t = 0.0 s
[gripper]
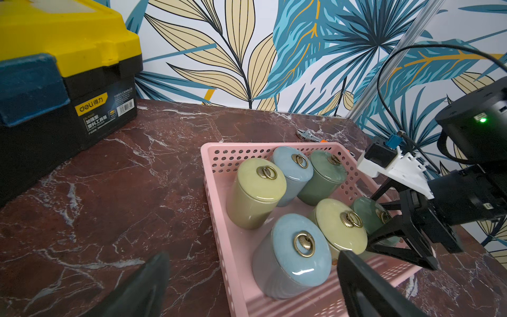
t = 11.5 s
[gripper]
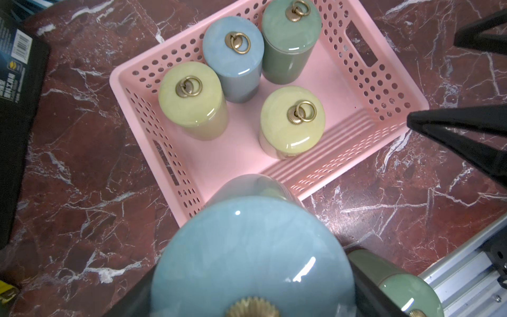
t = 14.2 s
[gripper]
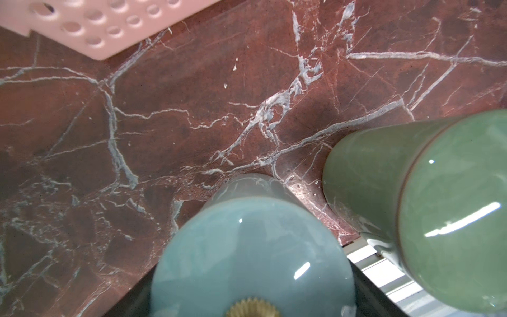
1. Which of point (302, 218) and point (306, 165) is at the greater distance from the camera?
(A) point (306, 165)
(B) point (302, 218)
(A)
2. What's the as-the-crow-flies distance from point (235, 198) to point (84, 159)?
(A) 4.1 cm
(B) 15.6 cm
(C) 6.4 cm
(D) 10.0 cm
(B)
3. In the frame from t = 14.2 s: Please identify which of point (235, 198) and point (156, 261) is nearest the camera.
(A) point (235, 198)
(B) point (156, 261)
(A)
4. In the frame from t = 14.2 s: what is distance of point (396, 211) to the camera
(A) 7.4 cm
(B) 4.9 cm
(A)
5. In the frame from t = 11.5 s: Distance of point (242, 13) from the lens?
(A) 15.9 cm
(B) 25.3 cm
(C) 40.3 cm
(B)
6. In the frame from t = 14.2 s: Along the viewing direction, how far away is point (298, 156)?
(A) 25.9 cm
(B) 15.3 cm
(B)
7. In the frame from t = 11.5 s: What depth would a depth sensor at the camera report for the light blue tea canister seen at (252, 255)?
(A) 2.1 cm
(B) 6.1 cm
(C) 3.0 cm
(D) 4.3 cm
(B)
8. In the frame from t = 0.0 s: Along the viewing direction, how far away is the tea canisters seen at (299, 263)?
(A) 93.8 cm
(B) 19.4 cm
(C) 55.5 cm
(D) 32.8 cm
(B)
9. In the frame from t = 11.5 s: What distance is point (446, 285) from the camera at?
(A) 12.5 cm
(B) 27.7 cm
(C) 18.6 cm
(B)
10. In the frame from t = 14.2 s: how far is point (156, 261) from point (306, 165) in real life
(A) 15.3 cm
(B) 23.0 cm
(A)
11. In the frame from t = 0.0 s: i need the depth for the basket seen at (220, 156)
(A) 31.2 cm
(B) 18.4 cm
(A)
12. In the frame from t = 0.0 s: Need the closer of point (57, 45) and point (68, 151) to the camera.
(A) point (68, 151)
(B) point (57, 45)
(B)
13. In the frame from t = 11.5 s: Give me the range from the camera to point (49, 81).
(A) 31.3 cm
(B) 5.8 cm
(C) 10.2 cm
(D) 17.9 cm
(A)
